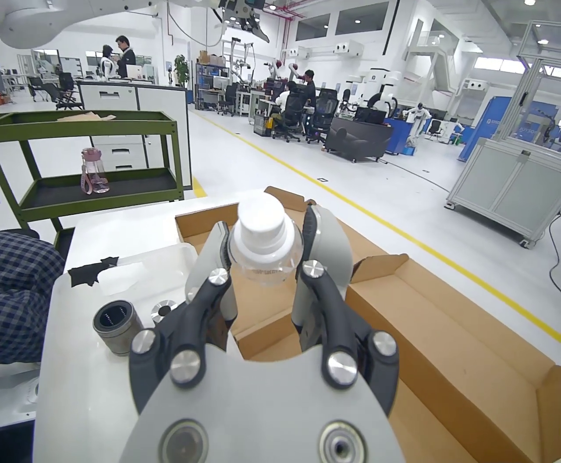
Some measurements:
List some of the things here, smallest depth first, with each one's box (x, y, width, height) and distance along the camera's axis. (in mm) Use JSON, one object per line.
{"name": "silver metal ring", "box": [319, 421, 47, 42], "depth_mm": 45}
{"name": "white plastic tray", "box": [33, 243, 164, 220], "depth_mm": 239}
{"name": "metal cylindrical bearing", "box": [93, 300, 50, 56], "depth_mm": 311}
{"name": "metal cylindrical bearing", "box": [151, 300, 27, 24], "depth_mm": 321}
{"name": "green utility cart", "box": [0, 111, 184, 147], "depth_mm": 895}
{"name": "pink water bottle", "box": [81, 147, 29, 48], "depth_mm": 1013}
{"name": "black office chair", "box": [59, 72, 20, 31], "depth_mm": 3856}
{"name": "black office chair", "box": [306, 89, 33, 55], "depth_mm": 4238}
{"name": "black office chair", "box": [271, 91, 34, 52], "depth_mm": 4411}
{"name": "cardboard box", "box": [198, 50, 12, 14], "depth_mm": 5630}
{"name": "green potted plant", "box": [174, 55, 15, 32], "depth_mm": 5712}
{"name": "black office chair", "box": [219, 82, 19, 35], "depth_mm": 5917}
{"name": "black office chair", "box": [427, 120, 15, 19], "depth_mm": 6349}

